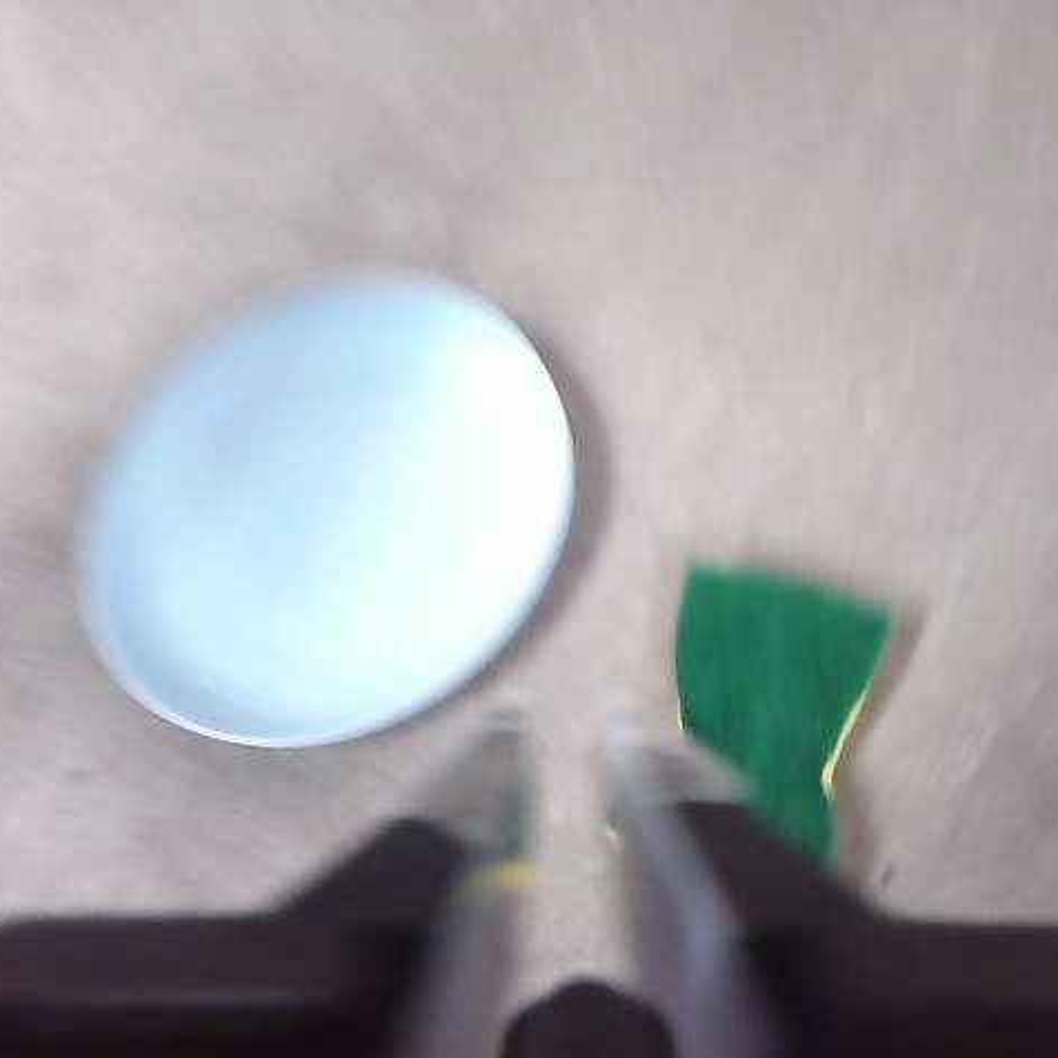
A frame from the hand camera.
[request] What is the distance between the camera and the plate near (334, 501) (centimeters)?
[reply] 41.3 cm
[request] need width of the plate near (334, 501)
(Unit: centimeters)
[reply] 20.1 cm
